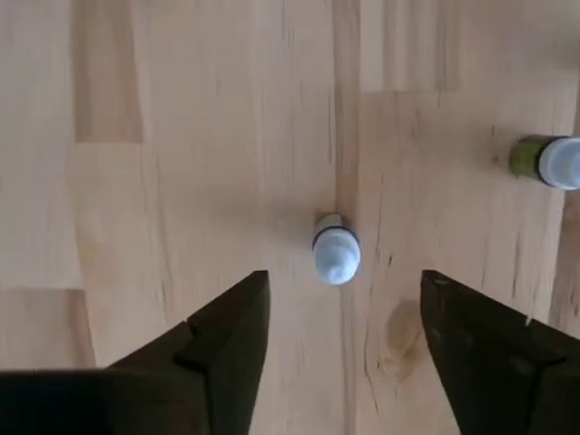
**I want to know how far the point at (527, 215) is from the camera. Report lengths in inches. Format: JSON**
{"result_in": 6.4}

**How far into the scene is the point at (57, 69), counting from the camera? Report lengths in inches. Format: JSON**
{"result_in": 6.8}

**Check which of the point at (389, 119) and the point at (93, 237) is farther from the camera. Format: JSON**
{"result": "point at (93, 237)"}

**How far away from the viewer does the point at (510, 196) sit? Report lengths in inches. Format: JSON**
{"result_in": 6.4}

